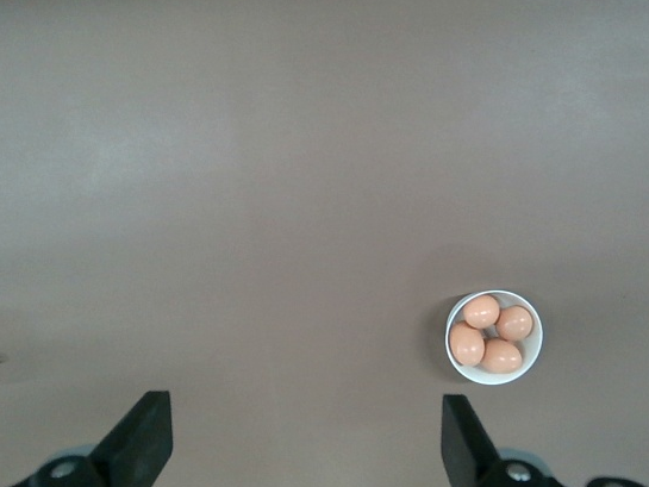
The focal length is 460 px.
Tell me the distance from the viewpoint to the surface at [328, 316]. Answer in meters. Roughly is fine. Just the number.

0.60

Report the depth value at the surface at [553, 241]. Answer in meters. Roughly is fine. Just the number.

0.58

Give me the depth of the surface at [30, 226]. Answer in meters. Roughly is fine. Just the number.

0.60

What depth does the camera see the surface at [525, 25] at in meters? Roughly is fine. Just the number.

0.55

If I'm looking through this camera, how far away is the surface at [559, 57] in meters? Roughly is fine. Just the number.

0.55

Report the depth value at the surface at [147, 47]. Answer in meters. Roughly is fine. Just the number.

0.57

